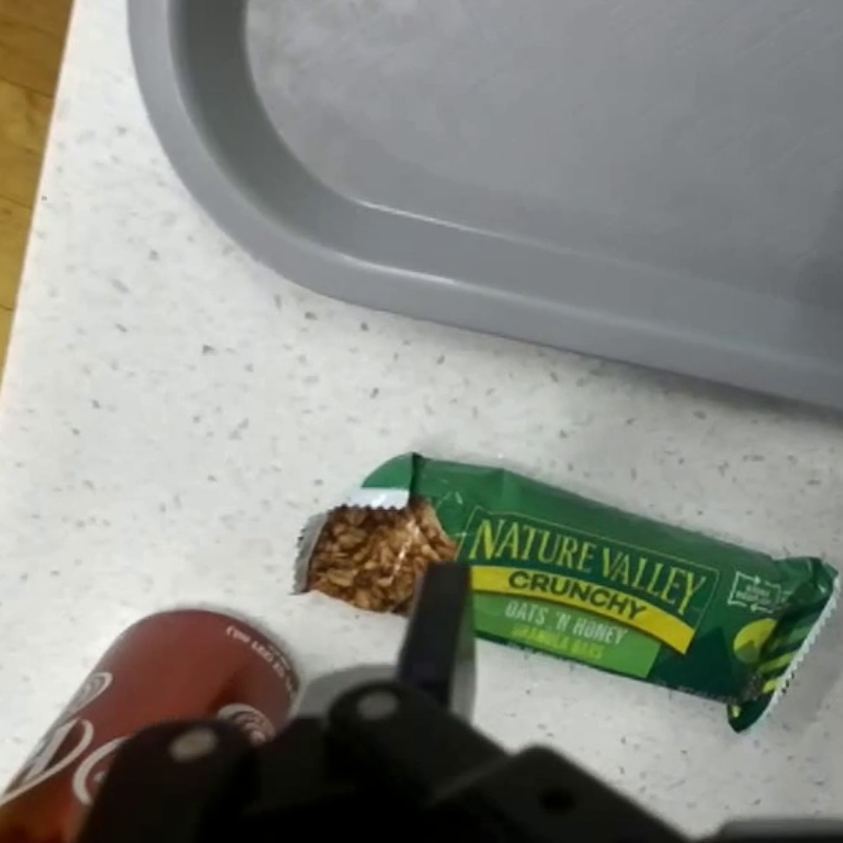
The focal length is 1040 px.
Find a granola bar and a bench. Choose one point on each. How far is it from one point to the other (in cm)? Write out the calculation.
Granola bar: pixel (621, 584), depth ≈ 26.4 cm
Bench: pixel (108, 447), depth ≈ 27.4 cm
Offset in the image plane ≈ 13.9 cm
Depth offset = 27.4 − 26.4 = 1.0 cm
Distance = √(offset in the image plane² + depth offset²) = √(13.9² + 1.0²) = 13.9 cm
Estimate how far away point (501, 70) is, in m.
0.236
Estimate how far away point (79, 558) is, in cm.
28.7
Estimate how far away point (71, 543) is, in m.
0.285
